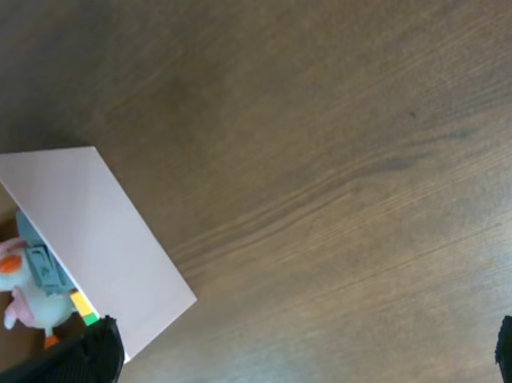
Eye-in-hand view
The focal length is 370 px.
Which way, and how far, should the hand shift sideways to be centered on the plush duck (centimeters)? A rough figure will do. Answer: 30 centimeters left
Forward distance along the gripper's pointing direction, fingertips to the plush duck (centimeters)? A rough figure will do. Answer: 23 centimeters
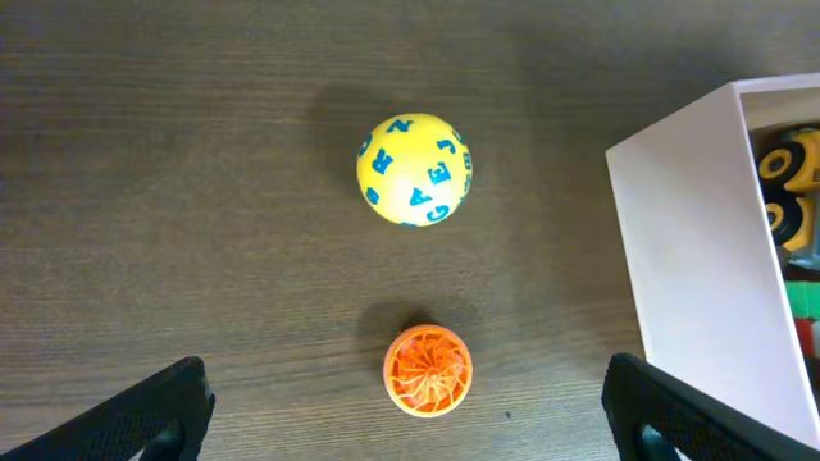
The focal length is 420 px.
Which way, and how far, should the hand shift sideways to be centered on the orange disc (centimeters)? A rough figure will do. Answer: 1 centimeter right
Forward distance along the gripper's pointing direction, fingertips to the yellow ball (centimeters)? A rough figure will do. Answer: 14 centimeters
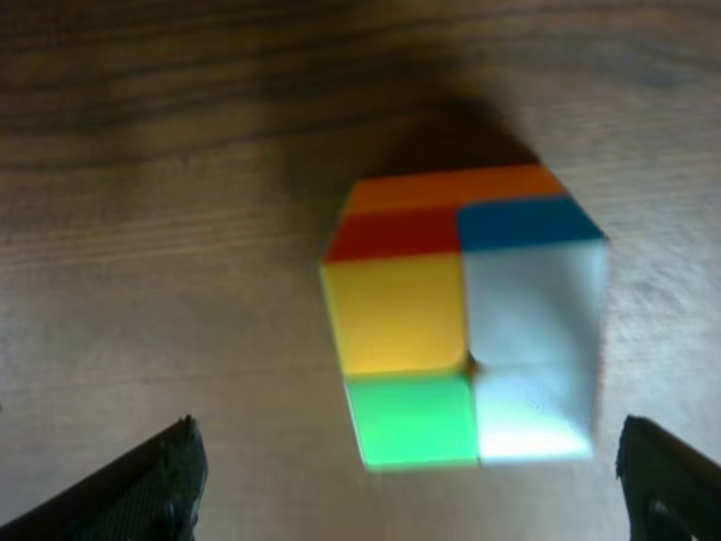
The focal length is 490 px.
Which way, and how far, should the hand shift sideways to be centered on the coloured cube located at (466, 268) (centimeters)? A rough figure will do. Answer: 1 centimeter right
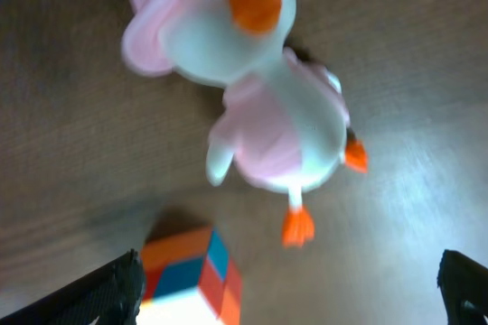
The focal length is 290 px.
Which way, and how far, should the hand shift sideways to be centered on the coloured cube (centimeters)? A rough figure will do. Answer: 4 centimeters left
